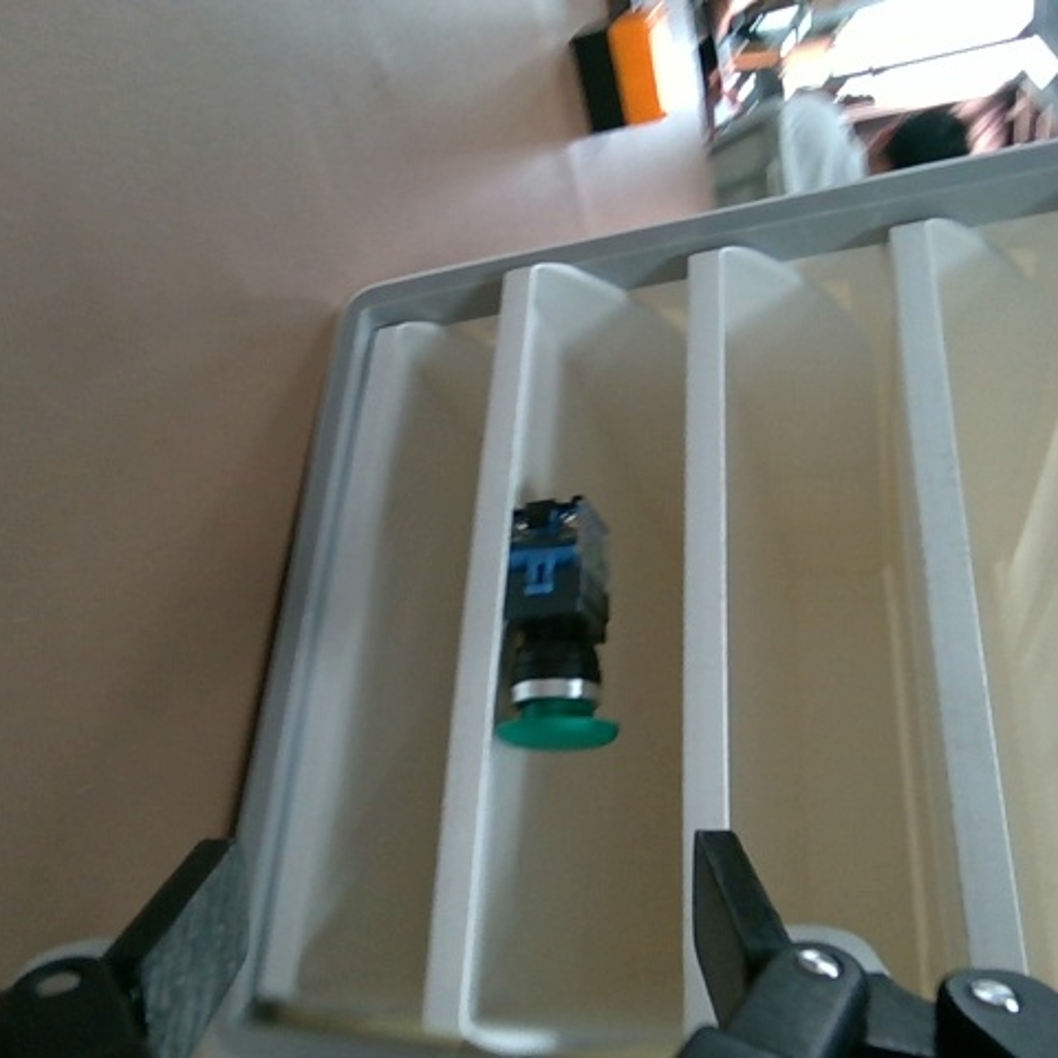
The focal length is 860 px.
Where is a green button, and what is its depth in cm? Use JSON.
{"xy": [554, 629], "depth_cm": 27.2}
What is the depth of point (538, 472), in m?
0.30
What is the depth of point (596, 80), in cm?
69.6
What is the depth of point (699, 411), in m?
0.28
